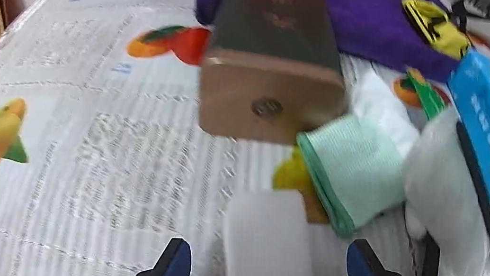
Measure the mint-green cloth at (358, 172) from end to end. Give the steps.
Physical size ≈ 6.4 cm
Endpoints: (337, 119), (375, 215)
Apparent size = √((375 - 337)² + (215 - 119)²) = 103 px
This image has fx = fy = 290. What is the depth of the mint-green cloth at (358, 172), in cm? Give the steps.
Depth = focal length · physical size / apparent size = 290 · 6.4 / 103 = 18.0 cm
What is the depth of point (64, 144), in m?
0.160
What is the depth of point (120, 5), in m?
0.246
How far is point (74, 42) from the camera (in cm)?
20.8
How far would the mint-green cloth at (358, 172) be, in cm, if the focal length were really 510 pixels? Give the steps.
Depth = focal length · physical size / apparent size = 510 · 6.4 / 103 = 31.7 cm
